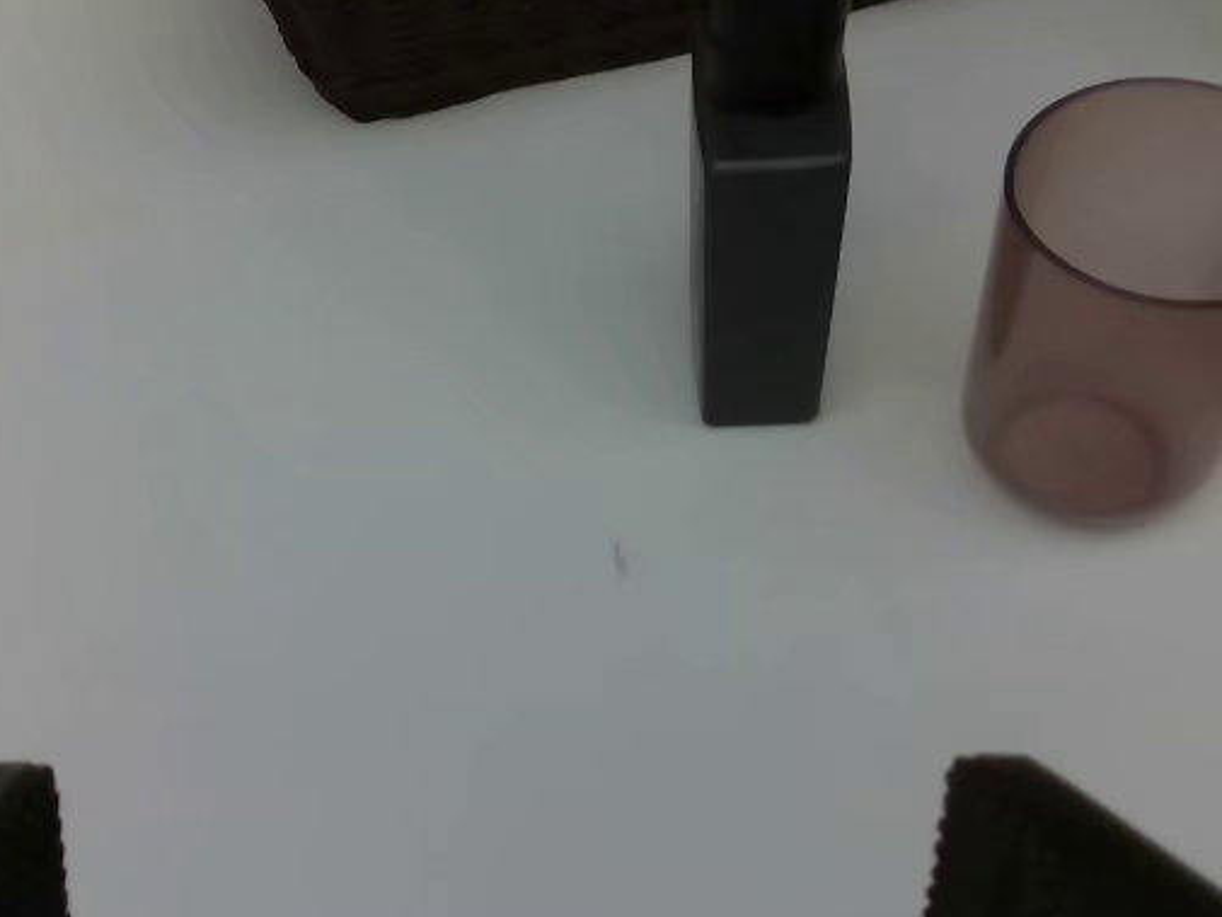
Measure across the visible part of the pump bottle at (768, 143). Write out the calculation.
Real span ≈ 3.5 cm
Edges: (698, 143), (850, 143)
Span in pixels = 850 - 698 = 152 px
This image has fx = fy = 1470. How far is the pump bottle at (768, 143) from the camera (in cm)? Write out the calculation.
Distance from the camera = focal length × real span / span in pixels = 1470 × 3.5 / 152 = 33.8 cm
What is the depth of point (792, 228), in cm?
35.8
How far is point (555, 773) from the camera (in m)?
0.371
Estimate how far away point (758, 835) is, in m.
0.357
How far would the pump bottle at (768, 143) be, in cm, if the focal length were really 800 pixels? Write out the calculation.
Distance from the camera = focal length × real span / span in pixels = 800 × 3.5 / 152 = 18.4 cm
